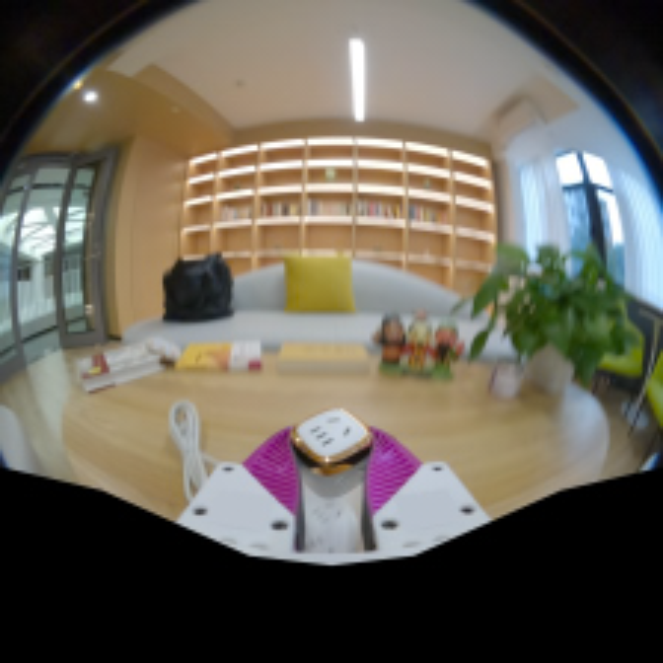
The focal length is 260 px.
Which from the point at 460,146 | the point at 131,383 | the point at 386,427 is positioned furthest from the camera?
the point at 460,146

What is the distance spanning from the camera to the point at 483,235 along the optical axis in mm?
2619

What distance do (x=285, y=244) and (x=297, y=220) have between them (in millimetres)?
331

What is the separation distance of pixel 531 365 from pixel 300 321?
99.1 centimetres

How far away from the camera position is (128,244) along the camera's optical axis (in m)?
1.899

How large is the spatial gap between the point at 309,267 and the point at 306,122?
7.729 ft

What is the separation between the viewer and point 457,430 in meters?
0.339

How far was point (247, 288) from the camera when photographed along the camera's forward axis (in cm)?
148.9

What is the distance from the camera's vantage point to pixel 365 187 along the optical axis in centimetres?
254.9

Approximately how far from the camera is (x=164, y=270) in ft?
8.303

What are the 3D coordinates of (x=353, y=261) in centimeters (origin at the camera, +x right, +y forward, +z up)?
(13.8, 159.6, 43.4)

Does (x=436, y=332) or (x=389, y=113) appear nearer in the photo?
(x=436, y=332)

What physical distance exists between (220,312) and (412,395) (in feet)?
3.353

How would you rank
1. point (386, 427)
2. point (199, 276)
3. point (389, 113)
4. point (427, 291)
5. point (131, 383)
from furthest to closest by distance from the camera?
1. point (389, 113)
2. point (427, 291)
3. point (199, 276)
4. point (131, 383)
5. point (386, 427)

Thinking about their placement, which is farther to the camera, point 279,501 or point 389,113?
point 389,113

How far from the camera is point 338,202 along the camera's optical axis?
8.864 ft

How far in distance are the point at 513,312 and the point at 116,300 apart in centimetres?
288.1

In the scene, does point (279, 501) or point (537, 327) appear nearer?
point (279, 501)

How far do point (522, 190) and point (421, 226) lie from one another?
153.7 cm

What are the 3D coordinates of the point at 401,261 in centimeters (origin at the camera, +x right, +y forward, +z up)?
(78.8, 281.4, 78.3)

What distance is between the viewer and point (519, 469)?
0.756ft

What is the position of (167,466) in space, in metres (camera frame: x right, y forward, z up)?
(-0.203, 0.236, -0.168)

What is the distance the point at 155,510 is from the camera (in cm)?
16.3
